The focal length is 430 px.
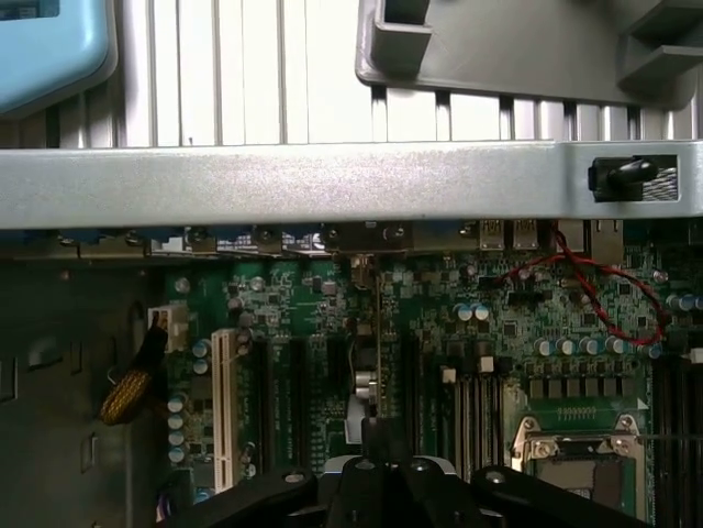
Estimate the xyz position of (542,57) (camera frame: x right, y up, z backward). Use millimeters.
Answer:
(115, 127, -257)

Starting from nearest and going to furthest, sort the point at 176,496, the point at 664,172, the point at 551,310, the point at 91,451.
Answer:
the point at 664,172
the point at 91,451
the point at 176,496
the point at 551,310

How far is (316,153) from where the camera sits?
3.54 inches

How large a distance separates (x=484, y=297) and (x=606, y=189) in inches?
6.12

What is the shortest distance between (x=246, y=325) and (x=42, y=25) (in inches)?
7.43

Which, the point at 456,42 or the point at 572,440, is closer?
the point at 572,440

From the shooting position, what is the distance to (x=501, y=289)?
9.54 inches

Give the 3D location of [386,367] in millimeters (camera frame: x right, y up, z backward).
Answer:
(20, -55, -242)

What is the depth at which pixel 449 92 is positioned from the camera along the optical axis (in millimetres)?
261

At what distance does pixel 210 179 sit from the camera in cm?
9.0

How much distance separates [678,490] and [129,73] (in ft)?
1.313

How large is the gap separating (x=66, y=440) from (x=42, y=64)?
18.8 cm

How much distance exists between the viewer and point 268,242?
0.438ft

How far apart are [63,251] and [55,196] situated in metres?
0.050

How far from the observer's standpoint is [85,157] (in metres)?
0.089

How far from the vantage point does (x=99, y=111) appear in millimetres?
255

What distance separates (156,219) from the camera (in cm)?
9.0

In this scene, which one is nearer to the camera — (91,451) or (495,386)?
(91,451)

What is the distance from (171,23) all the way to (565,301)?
0.283 meters

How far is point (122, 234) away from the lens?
5.11 inches

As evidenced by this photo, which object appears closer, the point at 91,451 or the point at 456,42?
the point at 91,451

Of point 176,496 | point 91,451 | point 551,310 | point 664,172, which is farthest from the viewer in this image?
point 551,310

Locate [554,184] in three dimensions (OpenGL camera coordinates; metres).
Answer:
(0.043, 0.018, -0.091)
